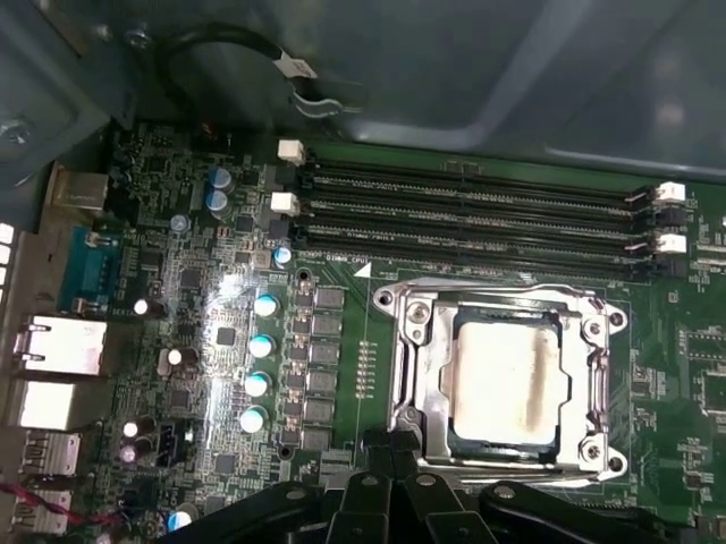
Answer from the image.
[INFO] the surface at (x=64, y=219) camera distance: 0.155 m
[INFO] the cpu at (x=505, y=380) distance to camera: 0.169 m
[INFO] the motherboard at (x=227, y=341) distance to camera: 0.172 m
[INFO] depth reading for the surface at (x=456, y=33): 0.127 m
[INFO] farther one between the surface at (x=155, y=478) and the surface at (x=36, y=28): the surface at (x=155, y=478)
[INFO] estimated depth of the surface at (x=514, y=450): 0.170 m
